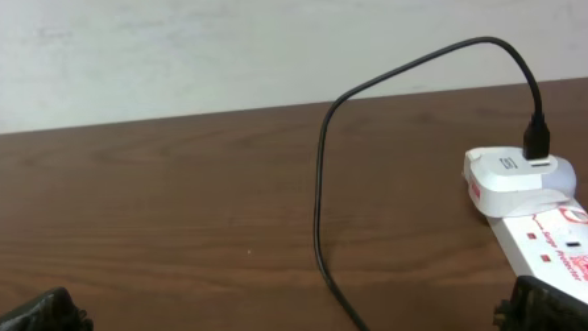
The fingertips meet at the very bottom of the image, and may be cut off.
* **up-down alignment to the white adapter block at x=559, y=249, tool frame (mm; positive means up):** -98
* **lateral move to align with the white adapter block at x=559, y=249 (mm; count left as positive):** -186
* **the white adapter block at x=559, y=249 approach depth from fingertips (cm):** 16.6
